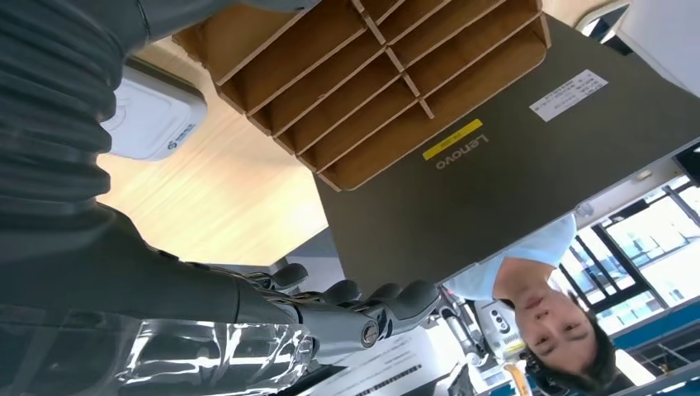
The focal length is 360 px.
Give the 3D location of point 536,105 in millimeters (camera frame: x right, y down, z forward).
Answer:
(198, -103, 373)

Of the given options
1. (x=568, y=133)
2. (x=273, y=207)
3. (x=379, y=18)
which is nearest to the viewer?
(x=379, y=18)

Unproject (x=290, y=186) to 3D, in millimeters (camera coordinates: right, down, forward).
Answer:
(-89, -24, 546)

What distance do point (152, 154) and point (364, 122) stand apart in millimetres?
199

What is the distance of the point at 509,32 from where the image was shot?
0.829 ft

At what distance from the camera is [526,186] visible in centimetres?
33.6

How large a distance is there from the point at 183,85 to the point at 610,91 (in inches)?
15.51

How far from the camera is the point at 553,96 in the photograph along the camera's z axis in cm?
36.8

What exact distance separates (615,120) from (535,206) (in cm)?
11.0

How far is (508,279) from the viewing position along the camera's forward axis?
85.1cm

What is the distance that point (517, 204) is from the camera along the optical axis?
33.2 cm

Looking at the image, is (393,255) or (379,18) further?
(393,255)

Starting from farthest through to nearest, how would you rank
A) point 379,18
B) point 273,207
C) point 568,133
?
point 273,207 → point 568,133 → point 379,18

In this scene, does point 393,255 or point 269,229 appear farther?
point 269,229

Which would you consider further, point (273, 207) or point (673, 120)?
point (273, 207)

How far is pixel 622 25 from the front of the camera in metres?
0.568

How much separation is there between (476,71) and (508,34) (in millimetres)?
36

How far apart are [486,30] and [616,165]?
168 millimetres

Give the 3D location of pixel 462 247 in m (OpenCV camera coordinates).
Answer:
(0.108, 0.043, 0.338)

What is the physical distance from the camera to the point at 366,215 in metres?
0.416

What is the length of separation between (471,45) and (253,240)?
19.70 inches

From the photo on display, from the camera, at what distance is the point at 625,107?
32.5 centimetres

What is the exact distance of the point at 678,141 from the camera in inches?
11.44
